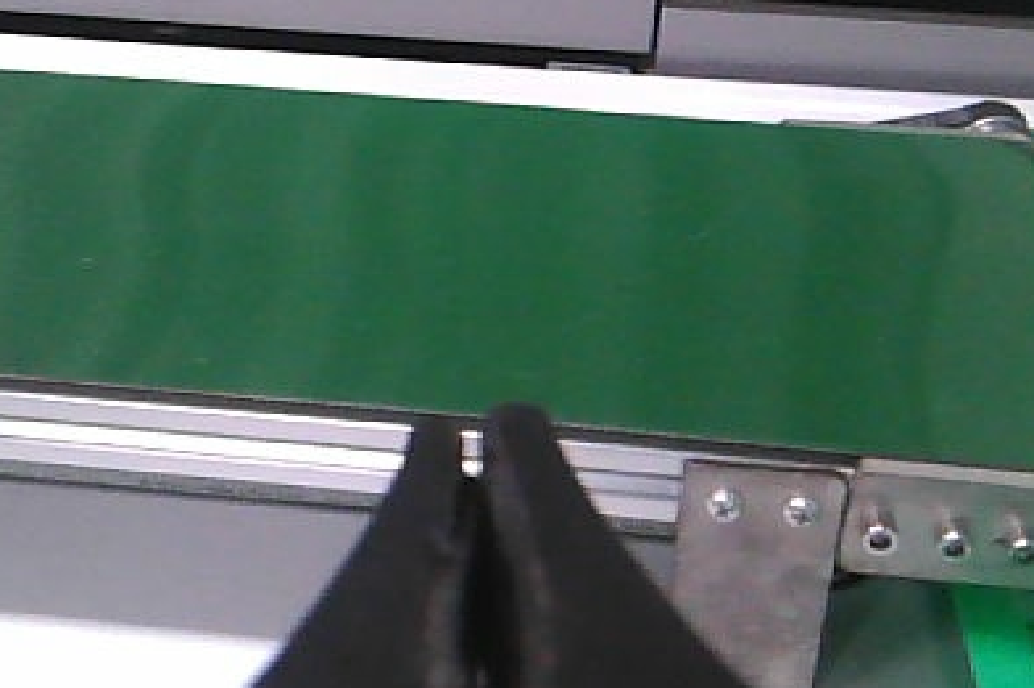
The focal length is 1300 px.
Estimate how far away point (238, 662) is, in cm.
30.9
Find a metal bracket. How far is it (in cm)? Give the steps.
Location: (755, 525)
Endpoints: (677, 568), (829, 590)
Apparent size = √((829 - 677)² + (590 - 568)²) = 154 px
Physical size ≈ 3.2 cm
Distance from the camera = focal length · physical size / apparent size = 1300 · 3.2 / 154 = 27.0 cm
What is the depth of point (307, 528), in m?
0.34
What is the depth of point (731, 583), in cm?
28.4
